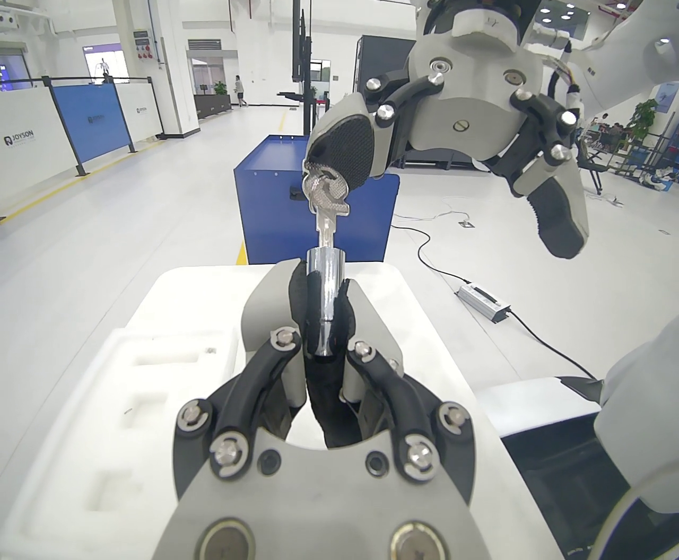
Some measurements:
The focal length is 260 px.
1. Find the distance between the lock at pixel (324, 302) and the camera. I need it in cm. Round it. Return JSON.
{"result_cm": 11}
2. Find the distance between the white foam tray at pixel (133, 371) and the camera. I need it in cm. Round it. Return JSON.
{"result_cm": 36}
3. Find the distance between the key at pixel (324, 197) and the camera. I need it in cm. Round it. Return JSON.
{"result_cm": 14}
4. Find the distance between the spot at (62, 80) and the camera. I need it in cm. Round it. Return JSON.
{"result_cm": 281}
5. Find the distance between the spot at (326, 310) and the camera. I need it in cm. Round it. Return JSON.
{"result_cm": 11}
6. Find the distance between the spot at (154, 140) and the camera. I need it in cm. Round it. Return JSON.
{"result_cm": 506}
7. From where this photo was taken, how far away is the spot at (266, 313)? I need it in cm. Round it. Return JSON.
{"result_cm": 10}
